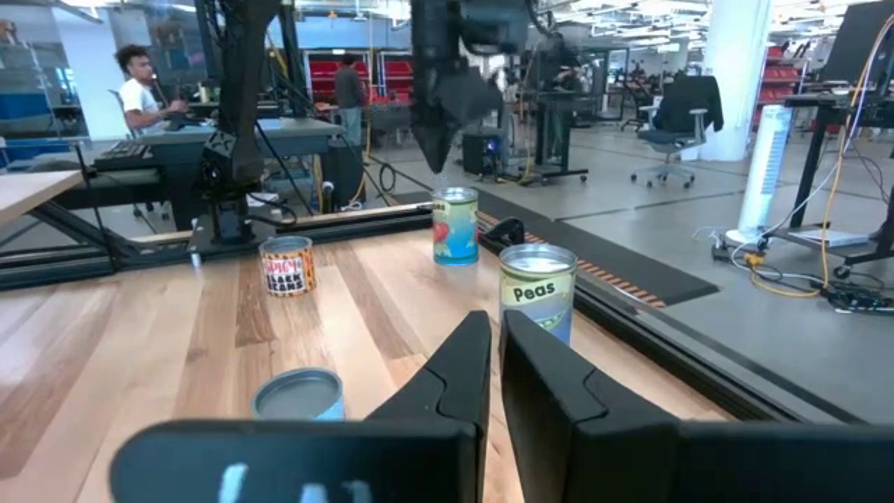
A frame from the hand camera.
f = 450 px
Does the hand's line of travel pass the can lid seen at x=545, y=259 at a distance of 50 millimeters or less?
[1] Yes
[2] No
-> 2
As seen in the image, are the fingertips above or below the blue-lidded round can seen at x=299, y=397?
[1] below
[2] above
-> 2
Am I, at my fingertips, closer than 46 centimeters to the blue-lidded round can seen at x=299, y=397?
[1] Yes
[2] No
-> 1
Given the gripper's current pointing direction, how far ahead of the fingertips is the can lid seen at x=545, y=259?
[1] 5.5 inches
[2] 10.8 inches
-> 2
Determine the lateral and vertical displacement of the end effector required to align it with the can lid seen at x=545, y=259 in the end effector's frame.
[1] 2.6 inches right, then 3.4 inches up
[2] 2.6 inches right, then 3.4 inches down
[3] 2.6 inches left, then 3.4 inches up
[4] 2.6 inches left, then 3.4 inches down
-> 2
